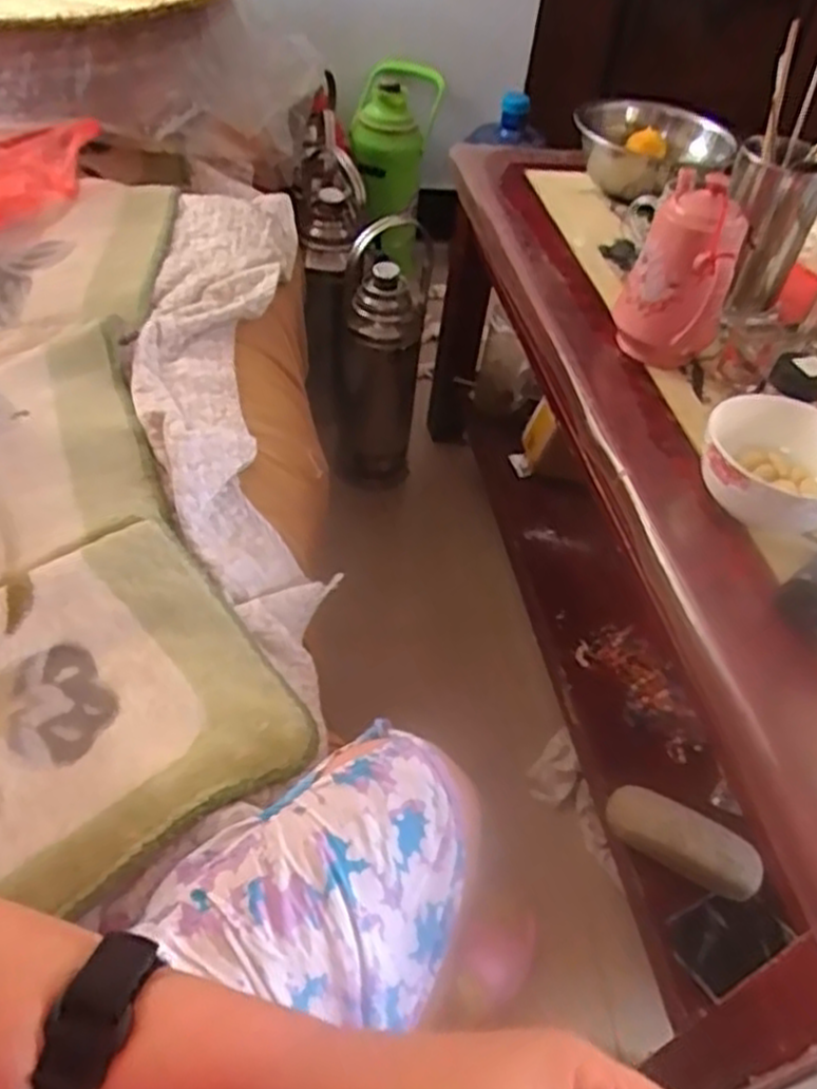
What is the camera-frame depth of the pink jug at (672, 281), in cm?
81.2
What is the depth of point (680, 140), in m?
1.105
